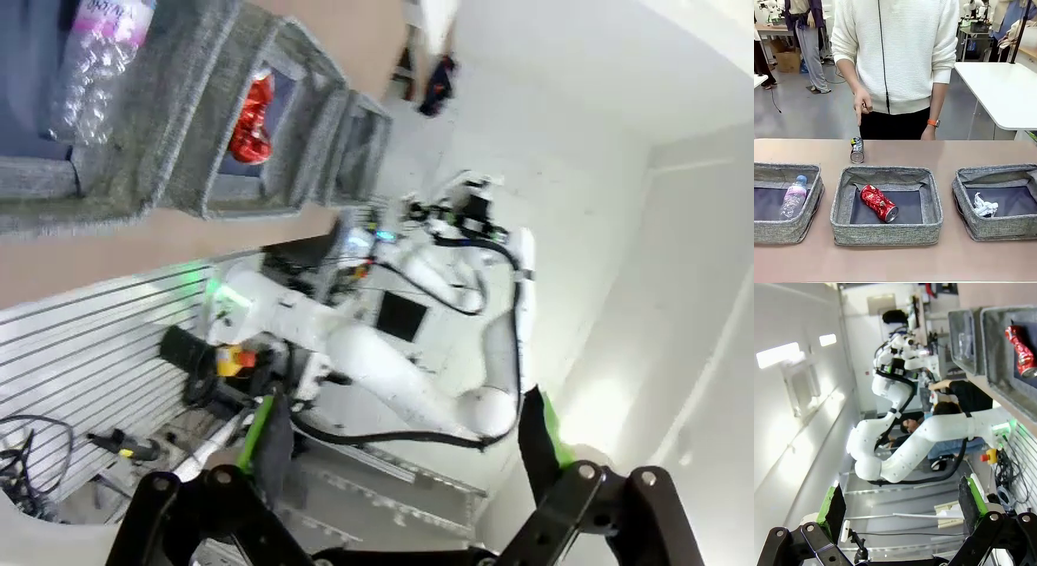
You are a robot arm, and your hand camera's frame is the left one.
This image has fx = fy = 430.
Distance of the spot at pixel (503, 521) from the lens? In this image, the depth of the spot at pixel (503, 521) is roughly 3.38 meters.
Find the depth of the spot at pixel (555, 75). The picture puts the spot at pixel (555, 75) at a depth of 2.92 meters.
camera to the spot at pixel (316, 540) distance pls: The estimated depth of the spot at pixel (316, 540) from the camera is 2.82 meters.
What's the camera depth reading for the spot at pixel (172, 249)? Along the camera's viewing axis, the spot at pixel (172, 249) is 0.48 meters out.
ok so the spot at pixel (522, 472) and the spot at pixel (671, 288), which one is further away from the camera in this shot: Of the spot at pixel (522, 472) and the spot at pixel (671, 288), the one farther from the camera is the spot at pixel (522, 472).
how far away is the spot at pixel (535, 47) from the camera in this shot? Looking through the camera, the spot at pixel (535, 47) is about 2.60 meters away.
